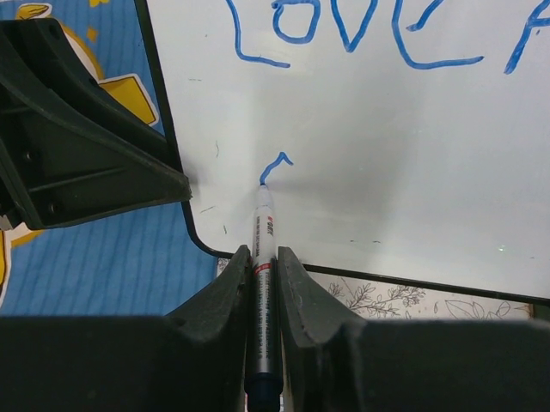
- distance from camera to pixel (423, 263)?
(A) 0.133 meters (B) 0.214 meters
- (B)
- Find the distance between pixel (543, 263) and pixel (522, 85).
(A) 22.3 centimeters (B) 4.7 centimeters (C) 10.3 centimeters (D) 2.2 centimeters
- (C)
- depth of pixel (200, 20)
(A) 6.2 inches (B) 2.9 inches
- (A)
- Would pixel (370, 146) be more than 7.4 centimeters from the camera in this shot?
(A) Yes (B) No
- (A)
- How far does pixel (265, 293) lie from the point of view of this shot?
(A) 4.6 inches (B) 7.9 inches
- (A)
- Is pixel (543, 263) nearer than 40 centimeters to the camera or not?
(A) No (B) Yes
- (B)
